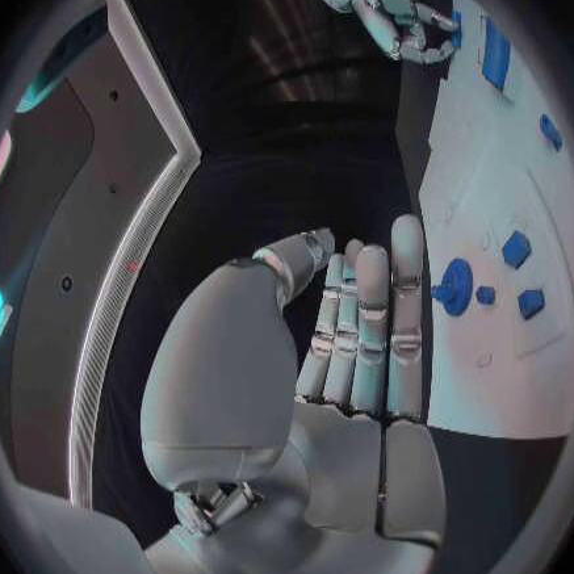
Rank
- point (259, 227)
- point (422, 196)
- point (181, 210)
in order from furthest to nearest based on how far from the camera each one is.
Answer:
1. point (181, 210)
2. point (259, 227)
3. point (422, 196)

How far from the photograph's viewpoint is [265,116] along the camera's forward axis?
3.499 feet

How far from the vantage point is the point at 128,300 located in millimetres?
1037

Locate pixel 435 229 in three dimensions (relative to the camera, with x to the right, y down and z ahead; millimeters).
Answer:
(262, -85, 241)

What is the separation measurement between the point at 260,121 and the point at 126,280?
4.590ft

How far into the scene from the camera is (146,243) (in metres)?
1.137

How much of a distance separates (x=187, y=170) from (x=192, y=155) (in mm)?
120

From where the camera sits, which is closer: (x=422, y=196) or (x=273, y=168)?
(x=422, y=196)

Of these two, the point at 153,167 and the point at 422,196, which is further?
the point at 153,167

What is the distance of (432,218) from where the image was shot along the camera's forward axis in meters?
0.252

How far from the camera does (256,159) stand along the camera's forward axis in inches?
42.45

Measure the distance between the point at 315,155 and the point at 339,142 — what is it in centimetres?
16.4

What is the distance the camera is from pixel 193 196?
3.924 feet

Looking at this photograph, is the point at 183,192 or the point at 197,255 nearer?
the point at 197,255

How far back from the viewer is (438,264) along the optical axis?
0.228m

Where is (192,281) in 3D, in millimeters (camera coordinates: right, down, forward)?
(-500, -26, 856)

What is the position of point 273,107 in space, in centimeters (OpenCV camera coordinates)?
(-8.9, -102.1, 100.9)

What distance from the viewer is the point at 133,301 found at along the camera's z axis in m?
1.015

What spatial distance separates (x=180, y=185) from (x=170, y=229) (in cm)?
42.4

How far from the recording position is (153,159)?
43.49 inches

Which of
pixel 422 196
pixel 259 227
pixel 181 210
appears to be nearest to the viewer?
pixel 422 196

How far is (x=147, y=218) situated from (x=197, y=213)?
0.541 metres

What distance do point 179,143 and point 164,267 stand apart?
0.965 metres
